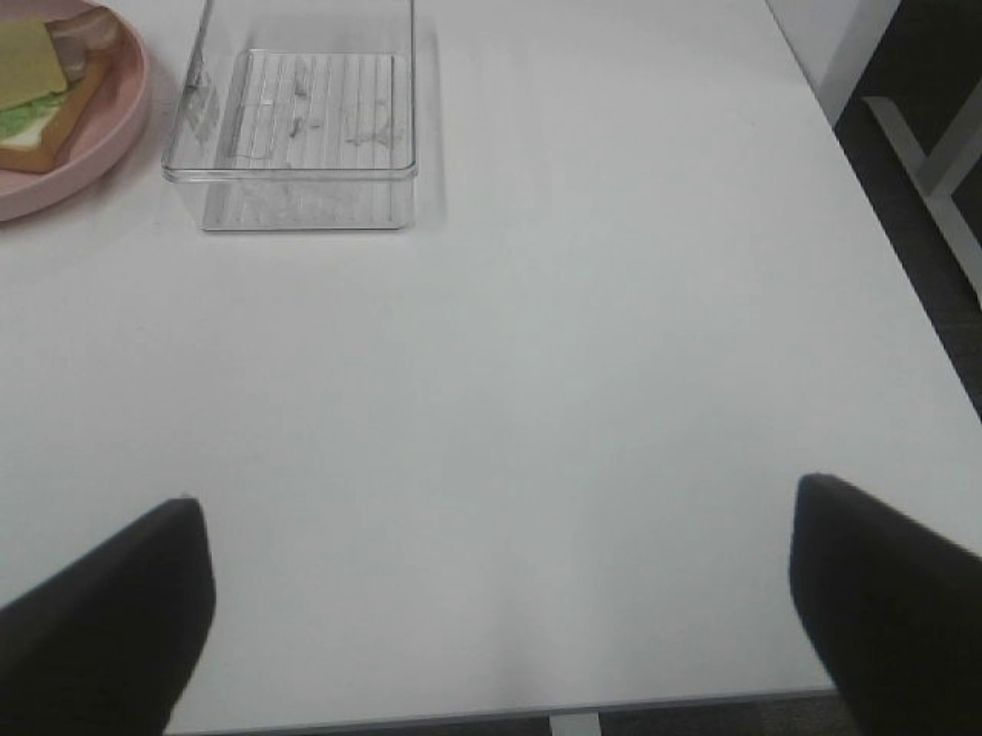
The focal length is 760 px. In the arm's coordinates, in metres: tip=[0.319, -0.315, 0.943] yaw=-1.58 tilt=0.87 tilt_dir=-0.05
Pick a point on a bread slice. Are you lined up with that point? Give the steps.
Bread slice: pixel (36, 160)
Where the gripper would land if lowered straight down: (448, 676)
Error right in the image ≈ -0.241 m
Error up in the image ≈ 0.273 m
Image right, in the arm's axes = (cos(yaw), sin(yaw)) = (cos(-1.58), sin(-1.58)) = (-0.009, -1.000)
Image up, in the arm's axes = (-sin(yaw), cos(yaw)) = (1.000, -0.009)
Move = error right × image right + error up × image up = -0.241 × (-0.009, -1.000) + 0.273 × (1.000, -0.009) = (0.275, 0.239) m
New position = tip + move = (0.319, -0.315) + (0.275, 0.239) = (0.594, -0.076) m
Distance to move = √(0.275² + 0.239²) = 0.364 m
Lined up (within 0.02 m)? 0.364 ≥ 0.02, so no
